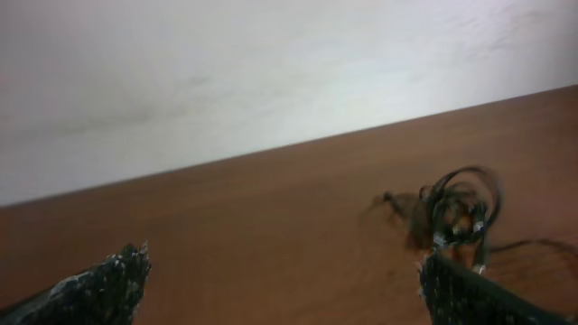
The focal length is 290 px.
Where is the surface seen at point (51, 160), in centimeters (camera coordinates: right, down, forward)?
(-45.9, -0.5, 56.0)

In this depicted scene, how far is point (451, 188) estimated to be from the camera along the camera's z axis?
455 mm

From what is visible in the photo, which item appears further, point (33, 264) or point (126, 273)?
point (33, 264)

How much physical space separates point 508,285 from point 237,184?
413mm

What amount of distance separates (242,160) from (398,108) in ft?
1.22

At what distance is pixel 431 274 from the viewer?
0.10 meters

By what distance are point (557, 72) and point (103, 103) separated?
1022 mm

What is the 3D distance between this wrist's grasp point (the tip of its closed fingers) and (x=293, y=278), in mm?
276

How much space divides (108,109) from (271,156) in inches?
12.53

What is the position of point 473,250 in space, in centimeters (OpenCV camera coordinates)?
(22.2, 10.6, 35.1)

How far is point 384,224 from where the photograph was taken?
408 mm

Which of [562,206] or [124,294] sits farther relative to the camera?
[562,206]

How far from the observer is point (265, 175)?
0.56m

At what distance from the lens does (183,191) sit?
0.54m

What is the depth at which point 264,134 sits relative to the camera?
0.63m

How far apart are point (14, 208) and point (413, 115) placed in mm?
857

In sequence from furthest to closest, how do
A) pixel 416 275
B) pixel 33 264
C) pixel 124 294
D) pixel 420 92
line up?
pixel 420 92 > pixel 33 264 > pixel 416 275 > pixel 124 294

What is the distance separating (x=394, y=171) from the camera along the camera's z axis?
51.6 cm

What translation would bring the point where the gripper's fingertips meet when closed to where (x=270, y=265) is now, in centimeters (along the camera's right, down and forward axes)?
(-2.3, 9.6, 27.5)

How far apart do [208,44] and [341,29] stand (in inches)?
9.91

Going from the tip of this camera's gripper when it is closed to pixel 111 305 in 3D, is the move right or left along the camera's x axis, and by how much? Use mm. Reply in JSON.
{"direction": "left", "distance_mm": 47}

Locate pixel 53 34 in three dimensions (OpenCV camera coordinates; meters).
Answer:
(-0.381, -0.207, 0.468)

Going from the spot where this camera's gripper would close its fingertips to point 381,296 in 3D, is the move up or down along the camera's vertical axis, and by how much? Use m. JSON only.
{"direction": "down", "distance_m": 0.111}

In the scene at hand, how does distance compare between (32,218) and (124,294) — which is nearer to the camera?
(124,294)

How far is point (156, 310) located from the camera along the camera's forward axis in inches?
13.22

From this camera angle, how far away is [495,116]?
25.57 inches

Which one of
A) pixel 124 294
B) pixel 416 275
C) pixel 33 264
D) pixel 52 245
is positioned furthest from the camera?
pixel 52 245
